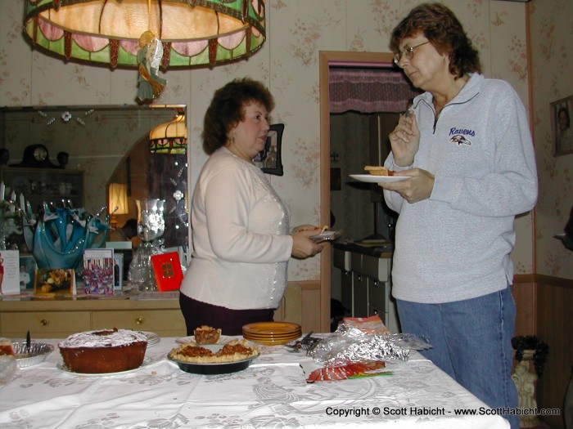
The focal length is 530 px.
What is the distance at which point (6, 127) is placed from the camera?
3082mm

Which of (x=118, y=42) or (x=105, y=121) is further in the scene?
(x=105, y=121)

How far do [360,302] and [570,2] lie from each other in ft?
8.57

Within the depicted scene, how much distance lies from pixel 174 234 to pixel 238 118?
1.22 m

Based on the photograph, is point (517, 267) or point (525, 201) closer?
point (525, 201)

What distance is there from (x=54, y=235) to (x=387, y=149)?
316 centimetres

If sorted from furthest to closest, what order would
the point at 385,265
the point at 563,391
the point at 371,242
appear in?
the point at 371,242
the point at 385,265
the point at 563,391

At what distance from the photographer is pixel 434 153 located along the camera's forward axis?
1.58 m

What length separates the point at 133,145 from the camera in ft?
10.4

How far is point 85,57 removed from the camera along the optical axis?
163 centimetres

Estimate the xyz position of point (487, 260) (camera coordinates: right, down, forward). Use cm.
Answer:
(55, 12, 145)

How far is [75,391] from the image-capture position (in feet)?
3.60

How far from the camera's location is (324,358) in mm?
1265

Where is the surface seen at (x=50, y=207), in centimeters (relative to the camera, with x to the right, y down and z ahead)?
(-138, -4, 311)

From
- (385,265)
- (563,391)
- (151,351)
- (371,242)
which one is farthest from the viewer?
(371,242)

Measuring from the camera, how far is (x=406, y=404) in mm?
1001

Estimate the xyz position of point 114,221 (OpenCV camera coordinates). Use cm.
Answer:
(-101, 4, 312)

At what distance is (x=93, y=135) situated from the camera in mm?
3143

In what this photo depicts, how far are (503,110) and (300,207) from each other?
1.77m

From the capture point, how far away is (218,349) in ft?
4.39

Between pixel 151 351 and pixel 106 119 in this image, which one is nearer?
pixel 151 351

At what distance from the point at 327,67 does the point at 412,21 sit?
155 centimetres

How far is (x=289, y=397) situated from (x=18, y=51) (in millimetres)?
2825
